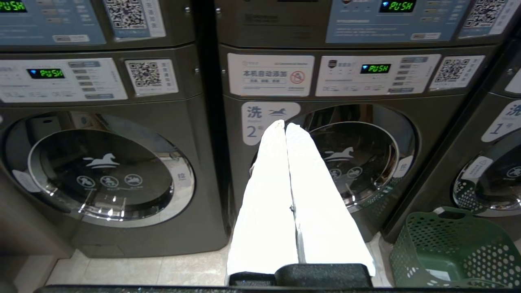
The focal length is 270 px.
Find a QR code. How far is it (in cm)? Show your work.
Pixel: (132, 18)
Opposite edges: (109, 14), (143, 14)
Span in the image = 143 - 109 = 34 px
Real span ~ 6.4 cm
Depth = focal length * real span / span in the image = 270 * 6.4 / 34 = 50.8 cm
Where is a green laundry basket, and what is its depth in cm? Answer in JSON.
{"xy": [454, 251], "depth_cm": 120.9}
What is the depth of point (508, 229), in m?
1.21
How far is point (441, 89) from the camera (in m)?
0.69
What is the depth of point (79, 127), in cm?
69.7
